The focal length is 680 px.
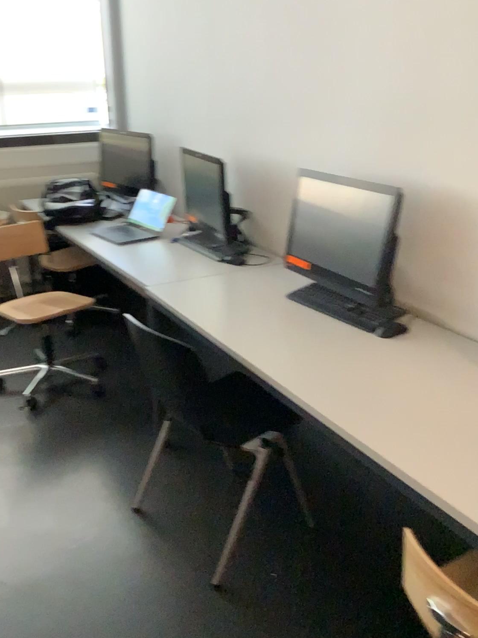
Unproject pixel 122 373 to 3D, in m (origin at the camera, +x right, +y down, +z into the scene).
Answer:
(-0.62, 0.29, 3.63)

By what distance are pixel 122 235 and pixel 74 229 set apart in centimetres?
27

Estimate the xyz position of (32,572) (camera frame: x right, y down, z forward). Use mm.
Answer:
(-679, 834, 2227)

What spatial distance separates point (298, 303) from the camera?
99.8 inches

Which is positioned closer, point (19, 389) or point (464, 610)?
point (464, 610)

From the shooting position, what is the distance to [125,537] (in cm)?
240

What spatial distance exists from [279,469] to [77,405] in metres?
1.13

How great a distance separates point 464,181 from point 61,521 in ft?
5.95

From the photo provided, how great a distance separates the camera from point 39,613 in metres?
2.06

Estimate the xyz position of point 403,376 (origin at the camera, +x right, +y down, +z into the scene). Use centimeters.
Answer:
(47, 17, 197)

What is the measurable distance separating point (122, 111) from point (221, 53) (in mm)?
1453

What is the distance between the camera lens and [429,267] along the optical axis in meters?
2.31

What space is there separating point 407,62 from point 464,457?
4.35ft

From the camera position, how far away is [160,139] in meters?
4.06

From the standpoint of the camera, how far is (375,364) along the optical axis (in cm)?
205

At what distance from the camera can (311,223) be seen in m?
2.49

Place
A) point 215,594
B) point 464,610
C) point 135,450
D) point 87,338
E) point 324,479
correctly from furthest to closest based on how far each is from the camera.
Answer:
point 87,338, point 135,450, point 324,479, point 215,594, point 464,610

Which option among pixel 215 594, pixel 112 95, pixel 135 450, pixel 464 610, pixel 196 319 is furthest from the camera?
pixel 112 95

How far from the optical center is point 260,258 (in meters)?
3.13

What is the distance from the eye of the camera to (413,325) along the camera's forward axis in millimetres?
2339

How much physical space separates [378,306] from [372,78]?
796 mm

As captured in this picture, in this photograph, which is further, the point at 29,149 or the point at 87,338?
the point at 29,149
